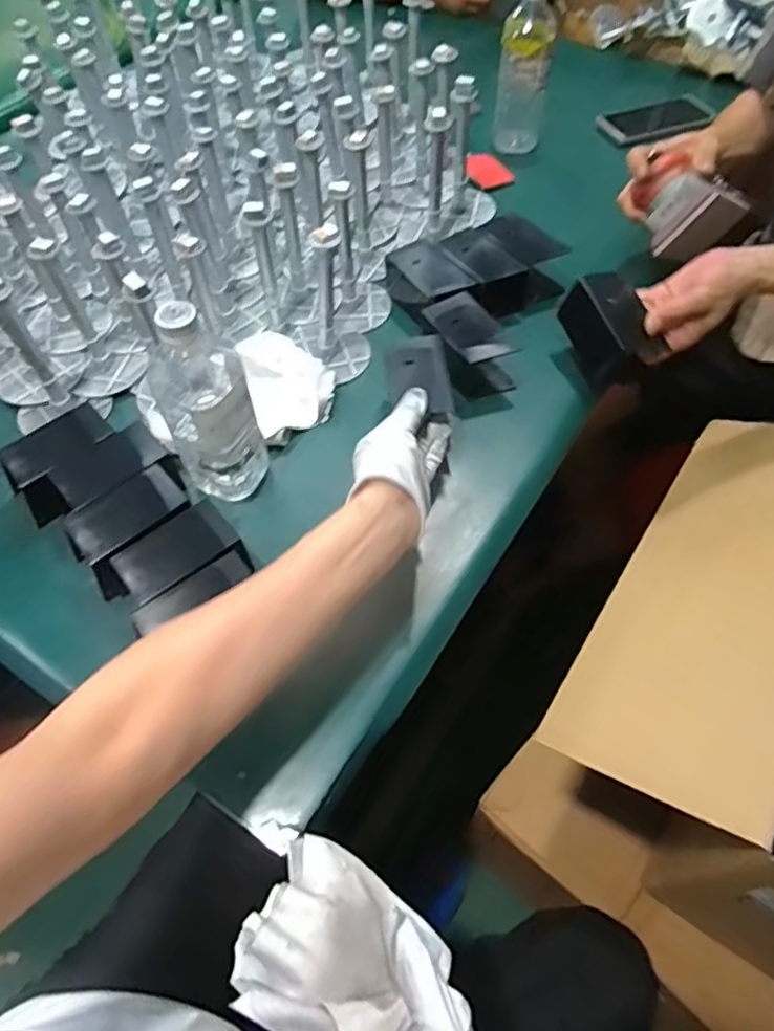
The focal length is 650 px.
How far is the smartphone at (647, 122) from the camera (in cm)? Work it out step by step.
Edges: (601, 134), (710, 109)
Real span across the line of sight ~ 16.4 cm
Span in the image = sqrt((710 - 601)**2 + (134 - 109)**2) = 112 px
Distance = focal length * real span / span in the image = 650 * 16.4 / 112 = 95.2 cm
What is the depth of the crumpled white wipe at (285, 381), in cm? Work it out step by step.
Edges: (270, 331), (300, 431)
Real span across the line of sight ~ 11.0 cm
Span in the image = sqrt((300 - 270)**2 + (431 - 331)**2) = 104 px
Distance = focal length * real span / span in the image = 650 * 11.0 / 104 = 68.8 cm
